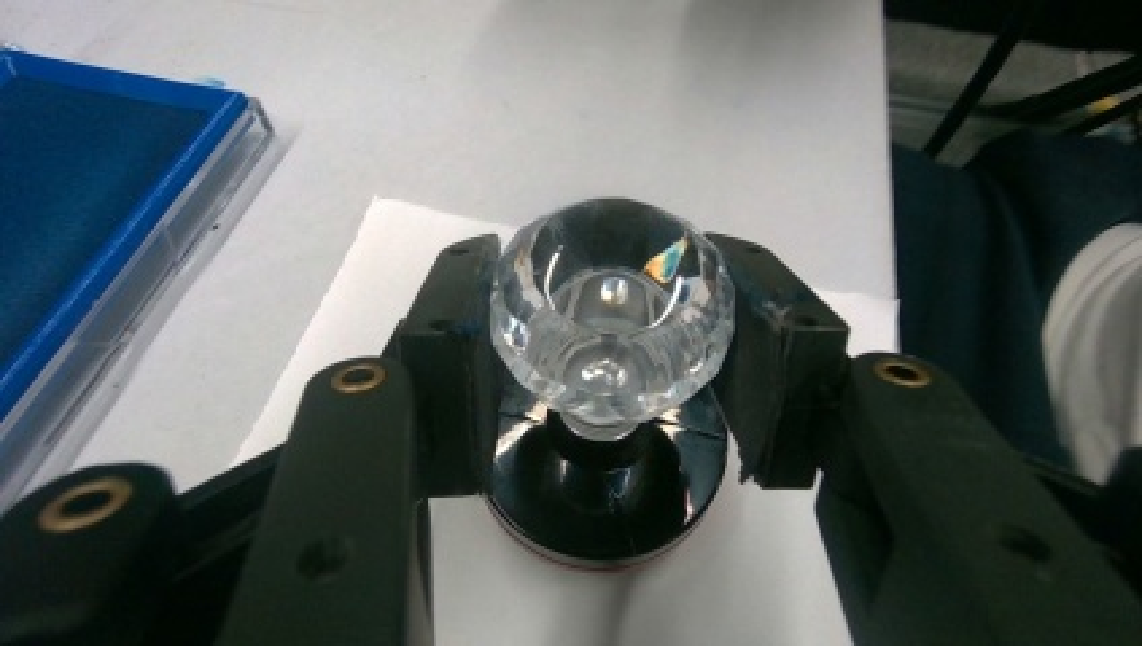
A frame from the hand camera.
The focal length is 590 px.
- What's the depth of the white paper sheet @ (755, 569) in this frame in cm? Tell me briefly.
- Somewhere near 12.4 cm.
